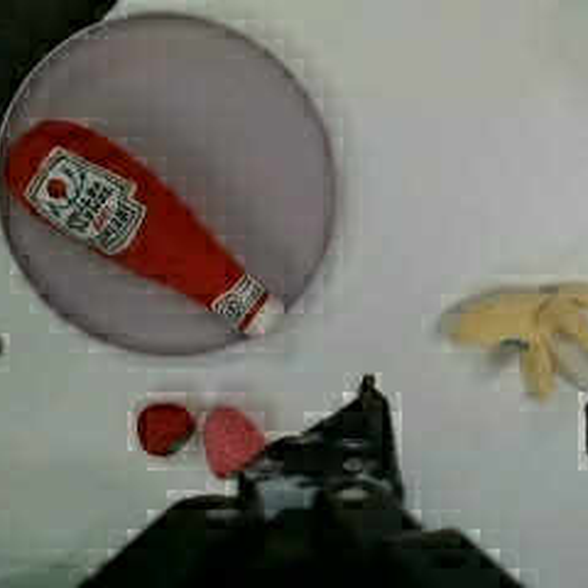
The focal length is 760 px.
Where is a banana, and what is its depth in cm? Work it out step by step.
Location: (535, 329)
Endpoints: (535, 292), (549, 392)
Size in pixels = sqrt((549 - 535)**2 + (392 - 292)**2) = 101 px
Actual size ~ 7.7 cm
Distance from the camera = focal length * actual size / size in pixels = 760 * 7.7 / 101 = 57.9 cm
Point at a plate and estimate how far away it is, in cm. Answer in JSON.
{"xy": [273, 135], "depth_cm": 57.9}
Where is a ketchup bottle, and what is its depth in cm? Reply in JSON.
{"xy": [133, 226], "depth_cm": 51.7}
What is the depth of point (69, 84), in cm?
54.3
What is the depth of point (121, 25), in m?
0.550
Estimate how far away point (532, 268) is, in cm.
58.5
